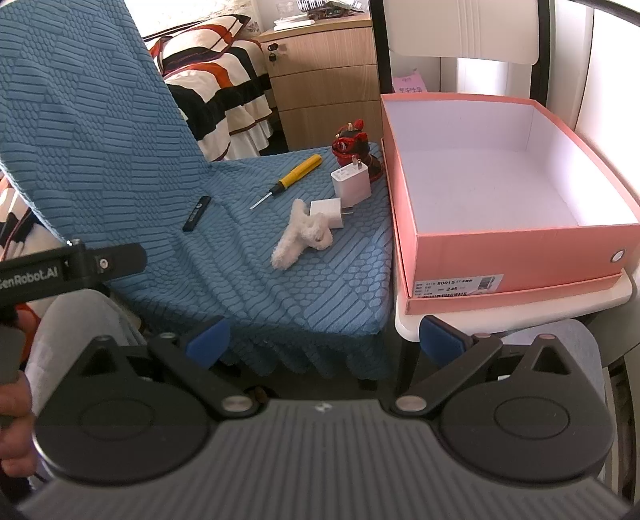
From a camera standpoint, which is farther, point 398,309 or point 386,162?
point 386,162

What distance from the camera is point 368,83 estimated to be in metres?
0.952

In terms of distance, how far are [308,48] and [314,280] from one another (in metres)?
0.887

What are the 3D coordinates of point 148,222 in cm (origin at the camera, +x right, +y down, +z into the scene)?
(-29.9, -4.5, 43.4)

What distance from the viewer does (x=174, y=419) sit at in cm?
4.7

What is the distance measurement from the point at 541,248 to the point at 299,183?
393 millimetres

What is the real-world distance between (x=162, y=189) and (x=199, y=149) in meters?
0.152

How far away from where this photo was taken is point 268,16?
41.06 inches

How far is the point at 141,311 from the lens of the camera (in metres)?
0.394

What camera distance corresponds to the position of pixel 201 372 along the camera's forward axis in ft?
0.217

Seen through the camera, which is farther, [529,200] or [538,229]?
[529,200]

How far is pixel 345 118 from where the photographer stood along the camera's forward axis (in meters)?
1.076

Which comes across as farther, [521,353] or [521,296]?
[521,296]

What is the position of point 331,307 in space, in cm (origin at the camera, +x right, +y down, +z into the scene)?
(0.6, 6.7, 33.7)

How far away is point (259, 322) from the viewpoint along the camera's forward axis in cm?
34.7

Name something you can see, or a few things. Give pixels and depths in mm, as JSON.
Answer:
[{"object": "striped cover", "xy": [224, 88], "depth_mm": 761}, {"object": "open pink box", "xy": [515, 250], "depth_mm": 224}, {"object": "white stool", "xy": [521, 319], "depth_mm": 272}]

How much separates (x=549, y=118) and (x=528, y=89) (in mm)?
150

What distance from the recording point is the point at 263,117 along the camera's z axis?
975 mm
